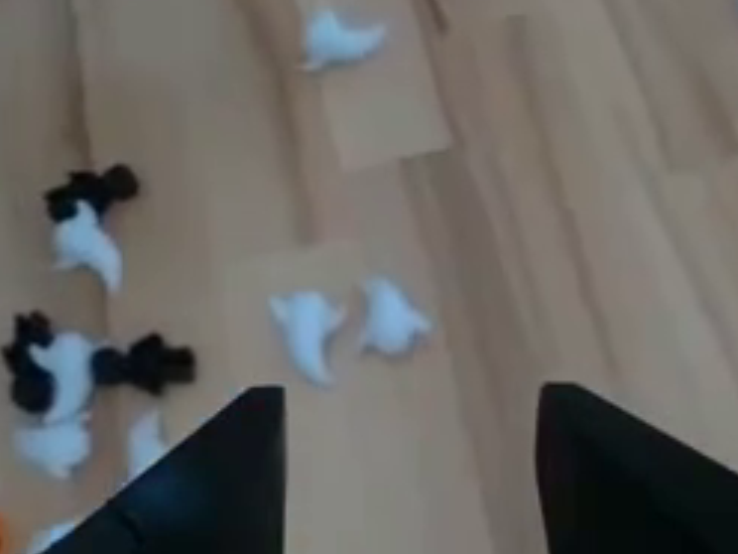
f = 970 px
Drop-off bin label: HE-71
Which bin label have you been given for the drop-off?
The drop-off bin label is HE-71.

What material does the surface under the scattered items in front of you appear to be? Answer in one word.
Wood

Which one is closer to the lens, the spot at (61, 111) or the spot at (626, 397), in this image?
In this photo, of the spot at (61, 111) and the spot at (626, 397), the one closer to the camera is the spot at (626, 397).

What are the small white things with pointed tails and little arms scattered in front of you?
They look like small white ghost-shaped figures.

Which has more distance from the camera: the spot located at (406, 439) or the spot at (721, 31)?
Of the pair the spot at (721, 31) and the spot located at (406, 439), the one farther out is the spot at (721, 31).

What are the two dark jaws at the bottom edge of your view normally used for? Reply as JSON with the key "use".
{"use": "gripping and picking up objects"}

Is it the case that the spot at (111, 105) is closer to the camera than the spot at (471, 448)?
No.

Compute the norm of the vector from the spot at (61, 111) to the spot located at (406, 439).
Straight-line distance, the spot at (61, 111) to the spot located at (406, 439): 0.192m.

